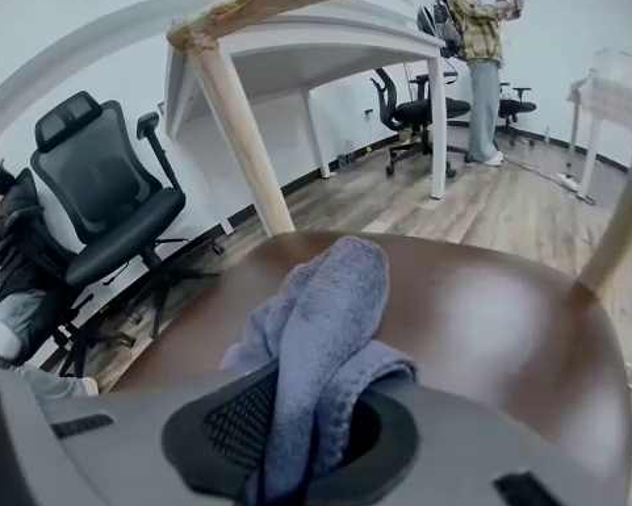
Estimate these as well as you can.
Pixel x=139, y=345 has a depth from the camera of 0.671 m.
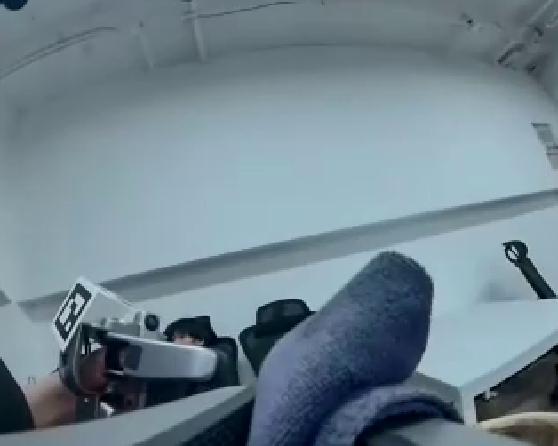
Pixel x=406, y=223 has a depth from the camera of 1.819 m.
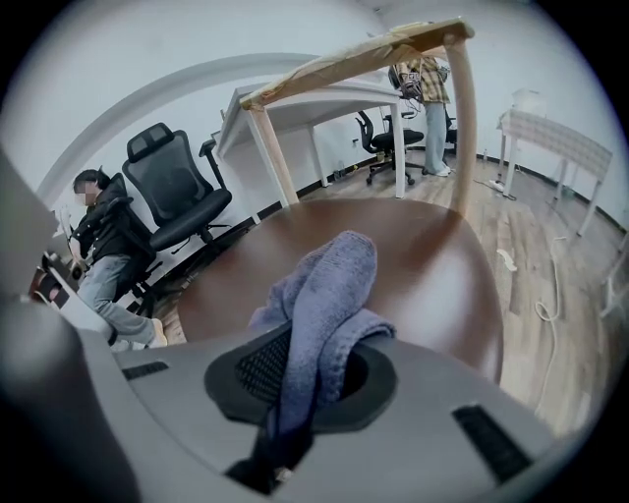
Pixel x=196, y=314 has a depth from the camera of 0.161 m.
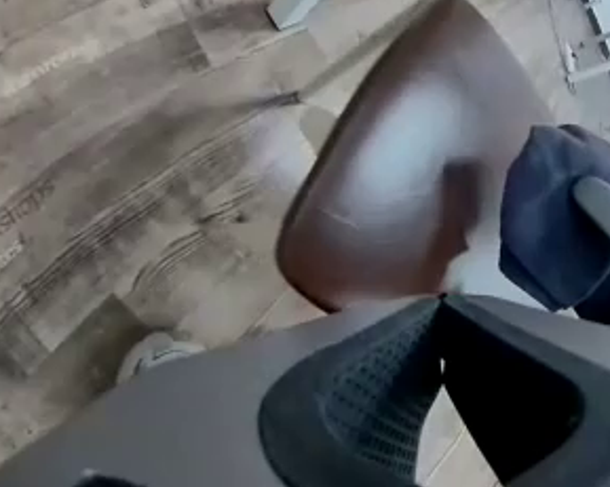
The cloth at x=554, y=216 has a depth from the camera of 0.172 m.
